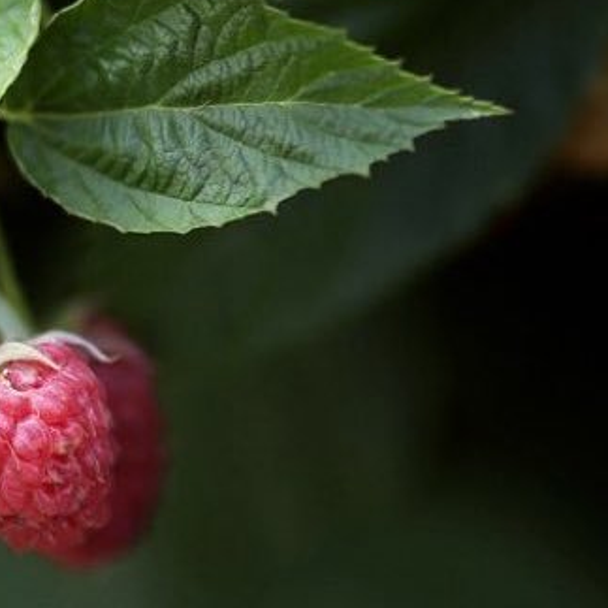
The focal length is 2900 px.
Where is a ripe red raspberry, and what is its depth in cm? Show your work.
Position in the image: (130, 443)
Endpoints: (115, 558), (128, 337)
Apparent span = sqrt((128 - 115)**2 + (558 - 337)**2) = 221 px
Actual span ~ 2.0 cm
Distance from the camera = focal length * actual span / apparent span = 2900 * 2.0 / 221 = 26.2 cm
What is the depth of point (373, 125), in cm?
23.5
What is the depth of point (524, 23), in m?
0.30
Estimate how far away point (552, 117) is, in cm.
30.1
